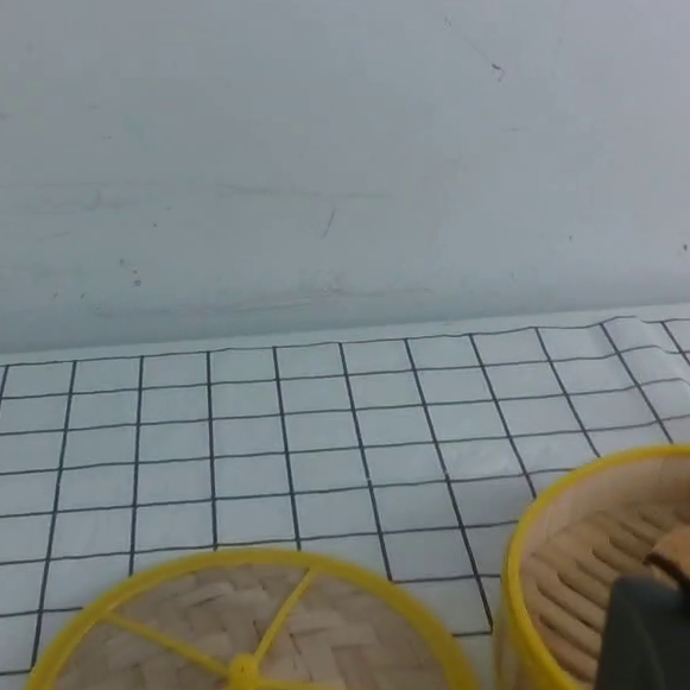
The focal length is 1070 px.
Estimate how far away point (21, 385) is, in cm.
75.6
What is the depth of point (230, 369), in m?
0.76
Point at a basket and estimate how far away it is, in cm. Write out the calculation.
Position in the image: (260, 678)
Endpoints: (32, 673), (473, 673)
Apparent span = 473 − 32 = 441 px
Actual span ≈ 21.5 cm
Distance = focal length × actual span ÷ apparent span = 1070 × 21.5 ÷ 441 = 52.2 cm
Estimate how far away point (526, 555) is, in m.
0.54
